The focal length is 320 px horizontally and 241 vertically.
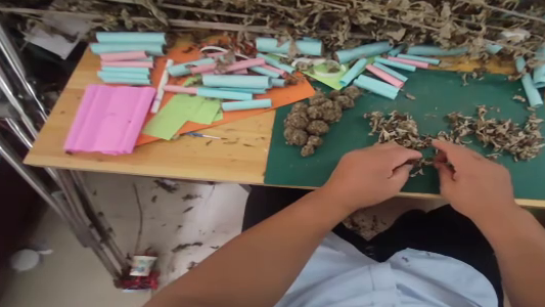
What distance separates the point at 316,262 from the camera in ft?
1.550

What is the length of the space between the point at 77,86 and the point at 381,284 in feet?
1.955

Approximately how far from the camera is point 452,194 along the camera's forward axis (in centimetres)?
38.2

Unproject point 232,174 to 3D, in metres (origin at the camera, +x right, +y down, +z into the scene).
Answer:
(-0.055, 0.043, 0.496)

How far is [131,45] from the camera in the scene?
606 mm

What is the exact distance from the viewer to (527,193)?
423 mm

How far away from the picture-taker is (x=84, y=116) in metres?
0.544

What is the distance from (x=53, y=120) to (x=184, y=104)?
0.193 m

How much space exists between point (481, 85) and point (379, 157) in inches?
11.81

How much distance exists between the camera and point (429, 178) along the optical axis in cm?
44.5

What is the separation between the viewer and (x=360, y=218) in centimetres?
108.8

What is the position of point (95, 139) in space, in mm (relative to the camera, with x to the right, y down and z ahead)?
(-240, -21, 522)

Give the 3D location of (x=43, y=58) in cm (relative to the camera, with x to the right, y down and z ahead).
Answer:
(-39.3, -21.5, 70.8)

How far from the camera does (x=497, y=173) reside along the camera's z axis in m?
0.365

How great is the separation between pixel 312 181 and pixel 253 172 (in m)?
0.087

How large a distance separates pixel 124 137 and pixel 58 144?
10.8cm

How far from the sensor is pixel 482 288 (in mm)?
431
